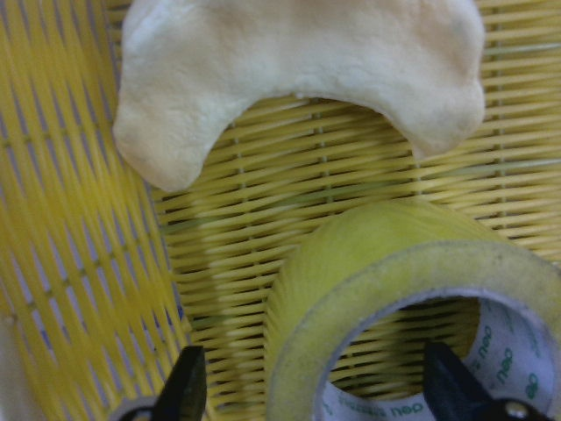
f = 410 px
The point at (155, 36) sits 10.9 centimeters from the camera.
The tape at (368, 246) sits 12.8 centimeters from the camera.
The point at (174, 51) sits 11.1 centimeters from the camera.
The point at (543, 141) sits 15.9 centimeters from the camera.
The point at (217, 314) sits 17.6 centimeters from the camera.
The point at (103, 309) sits 14.0 centimeters from the camera.
